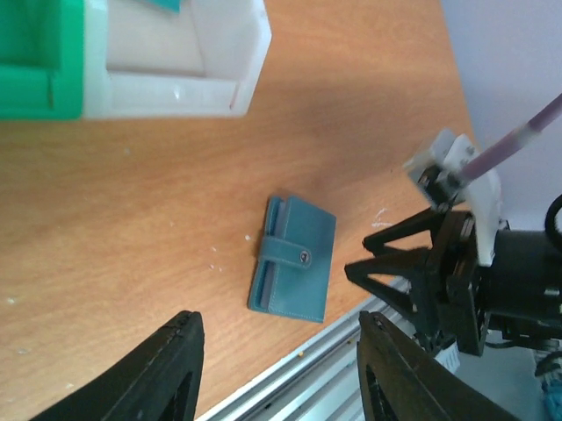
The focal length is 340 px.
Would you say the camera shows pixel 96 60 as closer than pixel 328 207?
Yes

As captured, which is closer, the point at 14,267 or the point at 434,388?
the point at 434,388

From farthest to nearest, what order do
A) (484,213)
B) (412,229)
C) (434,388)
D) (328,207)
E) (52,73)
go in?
(328,207) → (412,229) → (484,213) → (52,73) → (434,388)

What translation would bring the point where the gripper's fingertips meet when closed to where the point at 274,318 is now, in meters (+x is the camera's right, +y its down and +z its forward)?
(-0.004, 0.065, 0.209)

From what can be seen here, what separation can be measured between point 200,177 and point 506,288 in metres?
0.225

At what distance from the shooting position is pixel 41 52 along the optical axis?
0.191m

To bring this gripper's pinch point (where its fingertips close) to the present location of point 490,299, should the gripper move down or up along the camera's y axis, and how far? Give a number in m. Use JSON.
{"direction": "down", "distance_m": 0.024}

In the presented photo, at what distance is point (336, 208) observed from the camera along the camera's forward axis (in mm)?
377

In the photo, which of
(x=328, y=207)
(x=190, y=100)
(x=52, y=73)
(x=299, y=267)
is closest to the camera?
(x=52, y=73)

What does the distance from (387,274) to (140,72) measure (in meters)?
0.233

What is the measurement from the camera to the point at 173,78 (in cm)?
21.7

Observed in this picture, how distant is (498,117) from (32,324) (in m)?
0.757

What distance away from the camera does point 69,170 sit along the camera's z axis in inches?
8.62

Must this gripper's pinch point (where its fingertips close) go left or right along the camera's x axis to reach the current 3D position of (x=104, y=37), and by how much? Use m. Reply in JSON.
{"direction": "left", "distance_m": 0.090}

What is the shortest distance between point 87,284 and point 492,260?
25.4 cm

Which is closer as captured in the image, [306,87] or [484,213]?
[484,213]

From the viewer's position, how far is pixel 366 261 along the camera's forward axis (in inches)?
10.32

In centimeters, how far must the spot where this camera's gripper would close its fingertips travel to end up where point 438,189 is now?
14.7

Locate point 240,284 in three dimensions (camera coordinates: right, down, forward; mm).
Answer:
(-32, 64, 287)

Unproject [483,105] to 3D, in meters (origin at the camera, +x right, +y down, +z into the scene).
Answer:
(0.397, -0.198, 0.659)

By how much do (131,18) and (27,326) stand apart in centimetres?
22.0

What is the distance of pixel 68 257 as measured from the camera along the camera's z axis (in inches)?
8.35

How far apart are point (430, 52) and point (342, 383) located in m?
0.543

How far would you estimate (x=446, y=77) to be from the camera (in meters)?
0.613

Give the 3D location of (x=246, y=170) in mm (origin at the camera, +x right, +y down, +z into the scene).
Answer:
(-28, -33, 306)

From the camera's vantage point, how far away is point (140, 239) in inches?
9.50

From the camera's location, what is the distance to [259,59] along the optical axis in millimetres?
247
